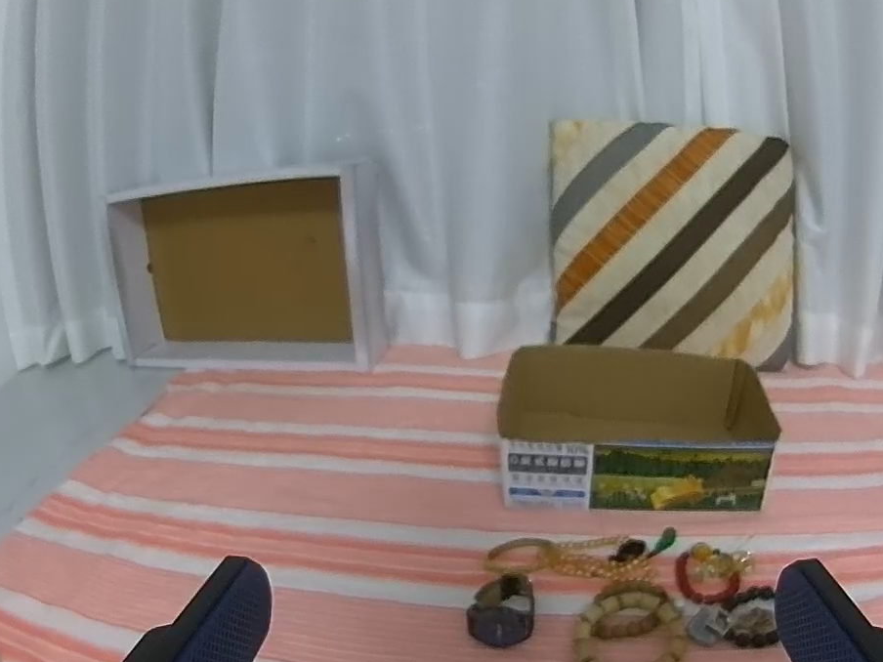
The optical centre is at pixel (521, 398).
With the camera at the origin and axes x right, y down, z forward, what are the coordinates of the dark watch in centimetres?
(-1.2, 16.4, 42.7)

